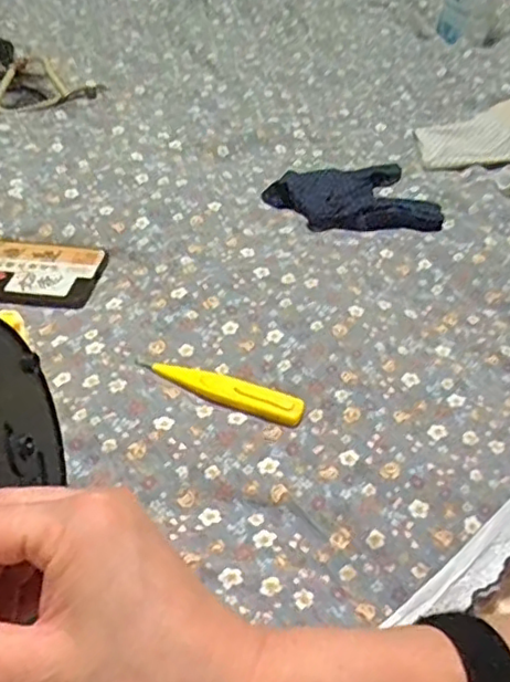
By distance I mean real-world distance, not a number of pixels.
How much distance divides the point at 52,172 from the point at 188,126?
17.3 cm

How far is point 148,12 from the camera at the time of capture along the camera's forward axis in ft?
3.41

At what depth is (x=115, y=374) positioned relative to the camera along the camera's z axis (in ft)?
1.60

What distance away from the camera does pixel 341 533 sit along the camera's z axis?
41.7 centimetres

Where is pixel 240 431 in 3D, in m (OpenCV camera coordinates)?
(-0.010, 0.061, 0.461)

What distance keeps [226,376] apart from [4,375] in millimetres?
168

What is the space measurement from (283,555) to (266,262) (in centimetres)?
24.9

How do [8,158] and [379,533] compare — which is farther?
[8,158]

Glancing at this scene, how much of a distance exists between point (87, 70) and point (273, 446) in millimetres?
660

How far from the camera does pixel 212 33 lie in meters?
0.98

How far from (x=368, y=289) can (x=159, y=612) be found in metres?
0.38

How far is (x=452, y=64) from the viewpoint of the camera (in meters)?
0.87

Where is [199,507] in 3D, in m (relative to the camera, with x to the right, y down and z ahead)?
(-0.035, 0.105, 0.430)

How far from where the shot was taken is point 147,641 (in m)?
0.23

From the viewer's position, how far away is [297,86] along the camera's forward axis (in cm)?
84.2

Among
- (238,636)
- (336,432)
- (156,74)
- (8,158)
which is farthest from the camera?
(156,74)

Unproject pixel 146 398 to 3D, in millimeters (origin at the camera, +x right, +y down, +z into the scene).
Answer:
(-75, 40, 473)

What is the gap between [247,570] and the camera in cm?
40.0

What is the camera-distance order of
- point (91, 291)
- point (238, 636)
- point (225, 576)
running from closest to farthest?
point (238, 636) < point (225, 576) < point (91, 291)

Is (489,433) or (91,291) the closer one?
(489,433)

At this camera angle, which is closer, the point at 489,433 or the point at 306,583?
the point at 306,583

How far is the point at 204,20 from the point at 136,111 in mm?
322

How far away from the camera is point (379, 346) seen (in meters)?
0.52
